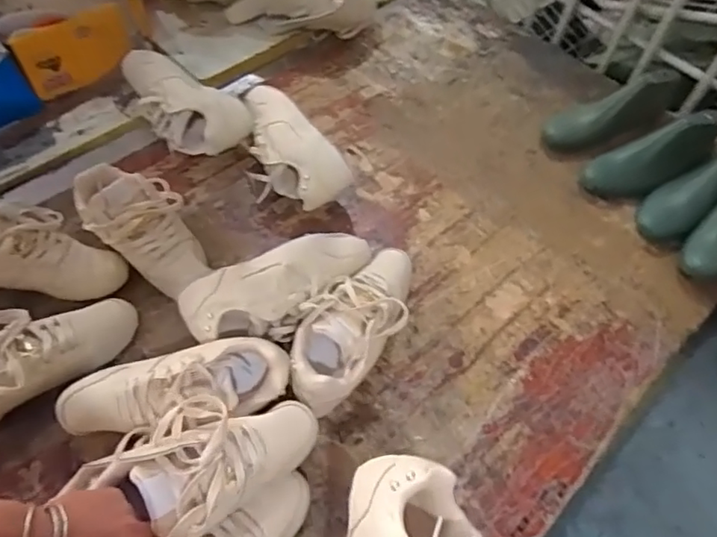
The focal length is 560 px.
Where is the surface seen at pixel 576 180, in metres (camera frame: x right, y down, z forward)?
(0.368, -0.149, 0.950)

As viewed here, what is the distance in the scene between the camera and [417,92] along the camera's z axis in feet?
3.514

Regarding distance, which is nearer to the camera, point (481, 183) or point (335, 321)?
point (335, 321)

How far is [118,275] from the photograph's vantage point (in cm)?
77.5

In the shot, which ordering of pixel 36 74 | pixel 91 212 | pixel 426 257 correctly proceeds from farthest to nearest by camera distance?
pixel 36 74 → pixel 426 257 → pixel 91 212

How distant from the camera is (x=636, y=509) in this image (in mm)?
725

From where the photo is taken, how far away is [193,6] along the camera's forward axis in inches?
42.98

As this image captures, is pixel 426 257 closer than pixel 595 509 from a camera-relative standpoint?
No

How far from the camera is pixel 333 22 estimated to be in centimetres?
107.5

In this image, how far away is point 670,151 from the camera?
36.59 inches

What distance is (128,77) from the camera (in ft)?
3.241

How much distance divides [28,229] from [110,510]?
1.424 ft

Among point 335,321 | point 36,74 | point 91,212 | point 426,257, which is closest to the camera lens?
point 335,321

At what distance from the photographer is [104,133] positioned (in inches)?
37.43

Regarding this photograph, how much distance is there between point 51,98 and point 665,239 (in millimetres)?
1065

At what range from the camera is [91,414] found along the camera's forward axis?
63.3 centimetres

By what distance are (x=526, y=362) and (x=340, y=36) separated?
2.424 feet

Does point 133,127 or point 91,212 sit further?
point 133,127

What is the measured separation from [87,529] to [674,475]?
2.319ft

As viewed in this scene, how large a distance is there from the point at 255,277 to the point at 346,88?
1.697 feet

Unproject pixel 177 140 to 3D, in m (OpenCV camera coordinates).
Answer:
(-0.294, -0.208, 0.916)

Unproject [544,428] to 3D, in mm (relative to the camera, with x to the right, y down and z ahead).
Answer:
(238, 206, 724)

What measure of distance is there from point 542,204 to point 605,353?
0.266 m
